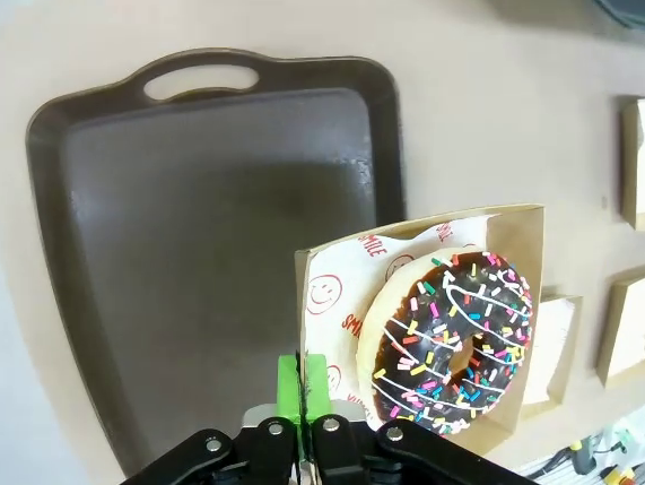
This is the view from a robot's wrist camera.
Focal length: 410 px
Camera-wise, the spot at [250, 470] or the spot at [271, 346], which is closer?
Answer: The spot at [250, 470].
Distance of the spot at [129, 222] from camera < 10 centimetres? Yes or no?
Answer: No.
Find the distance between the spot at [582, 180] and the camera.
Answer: Around 35.7 centimetres.
